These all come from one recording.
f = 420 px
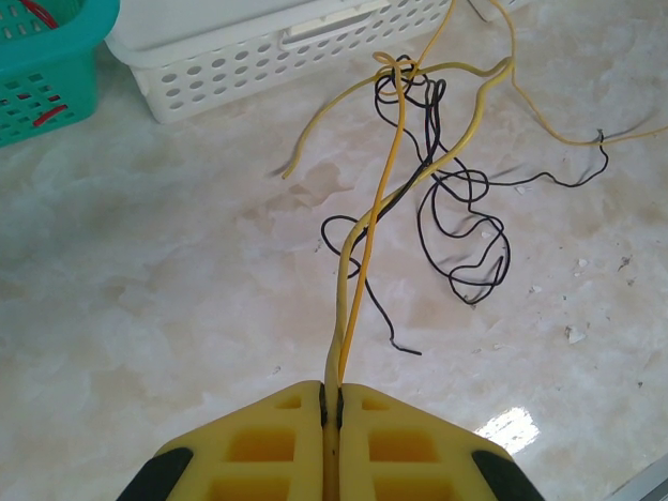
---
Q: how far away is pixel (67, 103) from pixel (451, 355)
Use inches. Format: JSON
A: {"answer_in": 11.2}
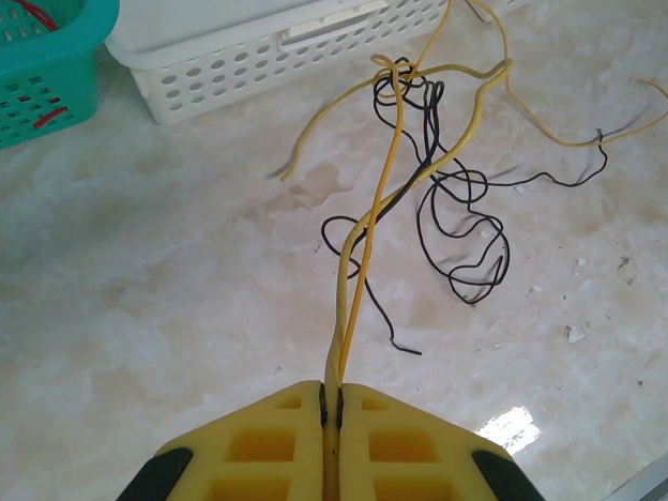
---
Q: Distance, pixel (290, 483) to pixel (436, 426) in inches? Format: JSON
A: {"answer_in": 1.1}
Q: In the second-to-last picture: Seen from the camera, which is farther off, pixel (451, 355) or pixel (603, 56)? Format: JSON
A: {"answer": "pixel (603, 56)"}
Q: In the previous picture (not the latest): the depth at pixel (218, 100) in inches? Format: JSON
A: {"answer_in": 11.2}
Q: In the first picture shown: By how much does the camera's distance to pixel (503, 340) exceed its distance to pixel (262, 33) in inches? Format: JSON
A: {"answer_in": 2.8}
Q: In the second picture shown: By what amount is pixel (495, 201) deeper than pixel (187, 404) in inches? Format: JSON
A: {"answer_in": 3.0}
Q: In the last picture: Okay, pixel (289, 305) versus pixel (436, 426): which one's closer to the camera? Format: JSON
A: {"answer": "pixel (436, 426)"}
